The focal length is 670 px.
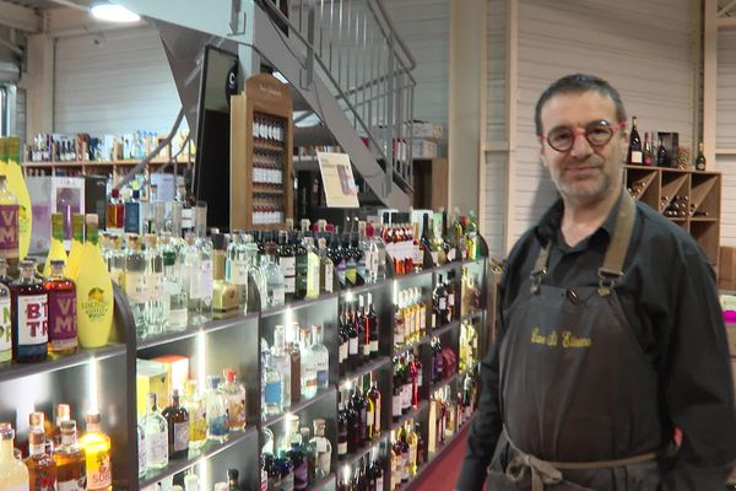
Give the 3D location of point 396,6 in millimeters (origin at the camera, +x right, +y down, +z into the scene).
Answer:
(350, -2894, 8117)

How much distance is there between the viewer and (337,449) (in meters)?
3.46

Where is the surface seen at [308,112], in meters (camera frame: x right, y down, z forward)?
(-0.47, -1.06, 5.33)

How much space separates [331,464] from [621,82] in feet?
20.2

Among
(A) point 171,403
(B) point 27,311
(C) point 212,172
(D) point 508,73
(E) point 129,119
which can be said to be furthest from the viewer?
(E) point 129,119

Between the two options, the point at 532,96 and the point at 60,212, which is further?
the point at 532,96

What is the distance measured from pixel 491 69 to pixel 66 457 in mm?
6571

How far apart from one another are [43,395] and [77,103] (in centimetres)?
971

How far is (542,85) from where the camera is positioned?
24.7 ft

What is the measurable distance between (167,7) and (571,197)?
2833 mm

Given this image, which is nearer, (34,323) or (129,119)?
(34,323)

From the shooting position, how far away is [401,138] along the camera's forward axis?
596 centimetres

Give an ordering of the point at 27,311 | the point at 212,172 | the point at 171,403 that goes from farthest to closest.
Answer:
the point at 212,172, the point at 171,403, the point at 27,311

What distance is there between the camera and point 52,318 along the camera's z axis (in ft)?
5.89

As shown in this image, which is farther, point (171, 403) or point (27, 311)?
point (171, 403)

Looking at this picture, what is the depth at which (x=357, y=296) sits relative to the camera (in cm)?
390

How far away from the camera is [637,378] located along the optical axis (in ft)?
5.51

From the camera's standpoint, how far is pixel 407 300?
447 cm

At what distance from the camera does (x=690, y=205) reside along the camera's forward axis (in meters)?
7.30

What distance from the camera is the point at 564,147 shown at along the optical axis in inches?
70.7

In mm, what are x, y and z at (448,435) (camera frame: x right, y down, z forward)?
(625, 1473, 5203)

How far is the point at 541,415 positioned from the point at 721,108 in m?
7.39

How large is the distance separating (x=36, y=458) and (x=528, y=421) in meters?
1.33
